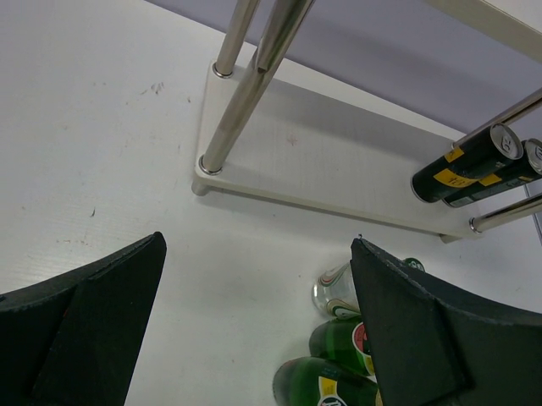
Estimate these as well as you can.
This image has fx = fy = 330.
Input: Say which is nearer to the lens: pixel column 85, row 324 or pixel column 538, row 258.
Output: Pixel column 85, row 324
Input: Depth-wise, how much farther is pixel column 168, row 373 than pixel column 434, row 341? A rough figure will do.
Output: ~0.29 metres
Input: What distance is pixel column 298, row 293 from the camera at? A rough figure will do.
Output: ~0.46 metres
